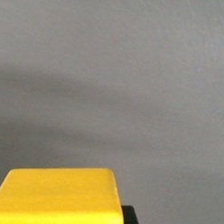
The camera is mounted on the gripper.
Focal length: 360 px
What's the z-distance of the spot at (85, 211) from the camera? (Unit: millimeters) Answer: ~127 millimeters
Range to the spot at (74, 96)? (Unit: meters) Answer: ~0.289 meters
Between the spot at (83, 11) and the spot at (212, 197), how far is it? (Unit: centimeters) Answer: ~19.0 centimeters
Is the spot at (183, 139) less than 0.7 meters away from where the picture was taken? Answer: Yes
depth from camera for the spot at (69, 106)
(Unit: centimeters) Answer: ~29.1 centimeters
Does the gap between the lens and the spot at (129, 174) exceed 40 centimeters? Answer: No
